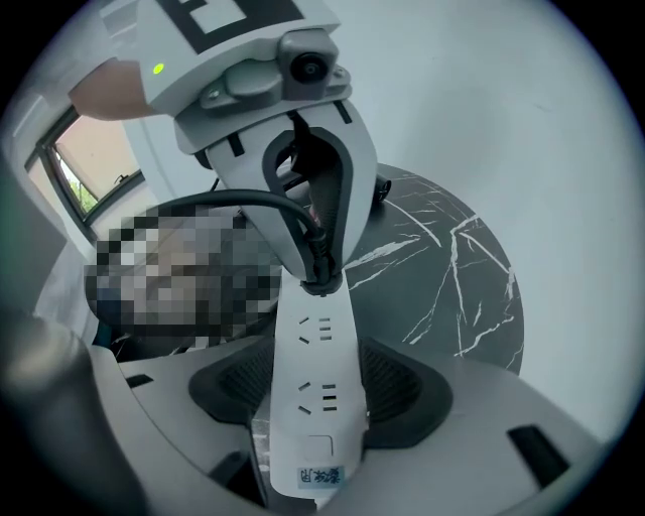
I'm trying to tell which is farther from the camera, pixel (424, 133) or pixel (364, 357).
Pixel (424, 133).
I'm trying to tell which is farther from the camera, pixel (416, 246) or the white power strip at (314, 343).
Pixel (416, 246).
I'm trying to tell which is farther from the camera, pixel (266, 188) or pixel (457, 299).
Pixel (457, 299).
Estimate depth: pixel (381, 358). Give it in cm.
6.5 cm.
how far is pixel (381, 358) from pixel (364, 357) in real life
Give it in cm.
1.6 cm.
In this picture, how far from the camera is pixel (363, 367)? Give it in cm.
7.6 cm.
